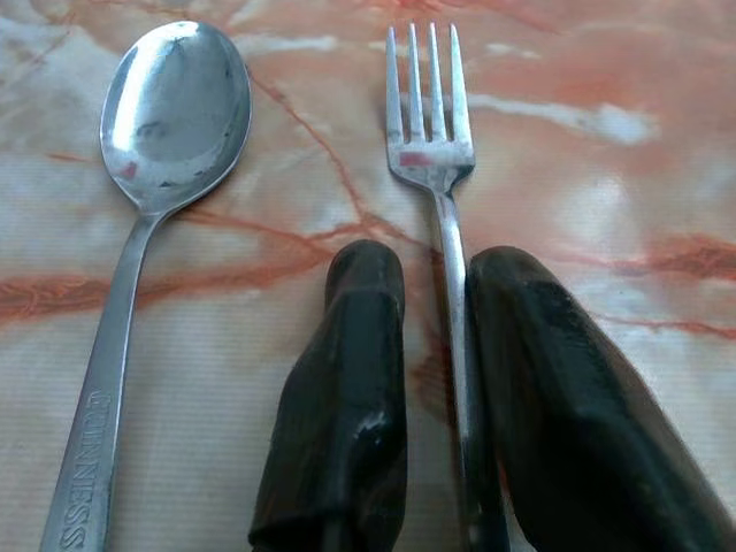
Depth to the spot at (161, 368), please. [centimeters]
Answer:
approx. 9.5 cm
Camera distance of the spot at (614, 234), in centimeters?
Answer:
approx. 10.7 cm
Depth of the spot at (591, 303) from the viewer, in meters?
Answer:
approx. 0.099 m
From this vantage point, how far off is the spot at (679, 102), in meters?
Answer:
approx. 0.129 m
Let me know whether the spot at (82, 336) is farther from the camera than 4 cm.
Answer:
yes
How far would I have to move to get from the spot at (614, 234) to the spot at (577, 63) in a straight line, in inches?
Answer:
approx. 2.5 in
